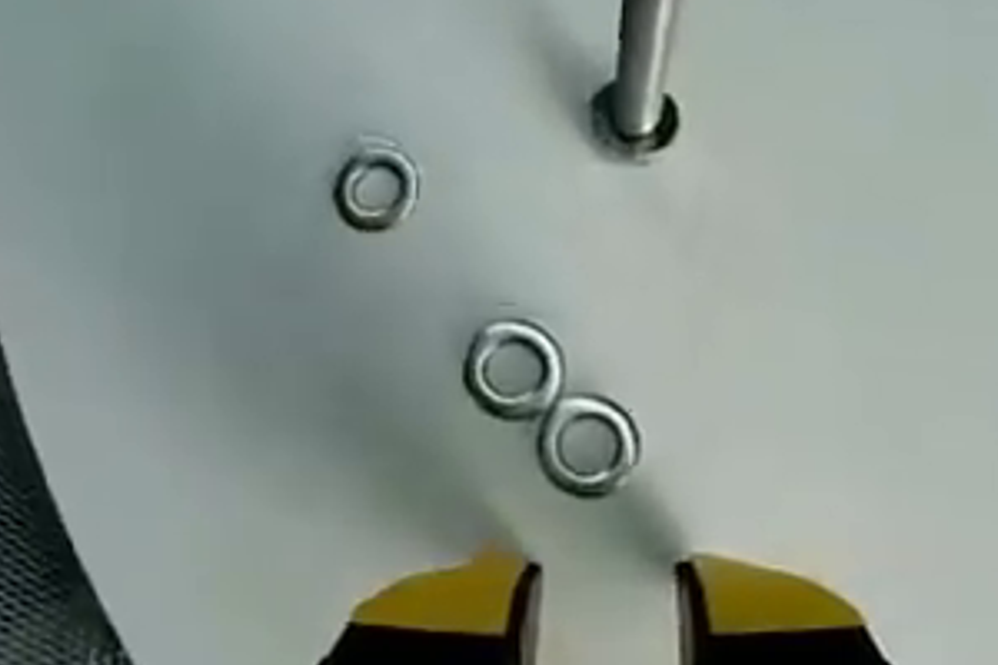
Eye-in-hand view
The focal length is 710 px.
Width of the small steel washer at column 510, row 334 please.
=> about 0.7 inches
